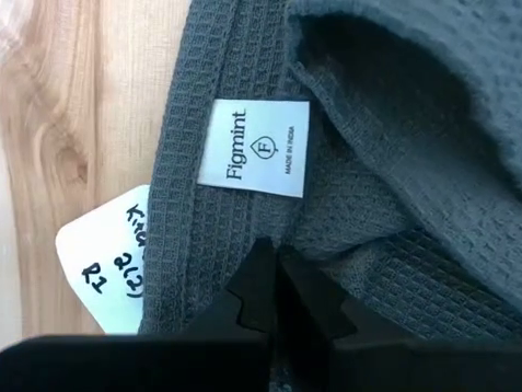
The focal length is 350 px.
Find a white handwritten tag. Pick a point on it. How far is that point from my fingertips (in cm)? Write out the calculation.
Where the fingertips would meet: pixel (274, 259), depth ≈ 10.9 cm
White handwritten tag: pixel (109, 273), depth ≈ 11.0 cm
Forward = object depth - fingertip depth = 11.0 - 10.9 = 0.1 cm
Right of the fingertips ≈ -5.1 cm
Down from the fingertips ≈ 0.5 cm
Distance = sqrt(forward^2 + right^2 + down^2) = sqrt(0.1^2 + (-5.1)^2 + 0.5^2) = 5.1 cm
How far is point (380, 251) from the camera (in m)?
0.10
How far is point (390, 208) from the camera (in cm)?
10.2
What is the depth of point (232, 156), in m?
0.11
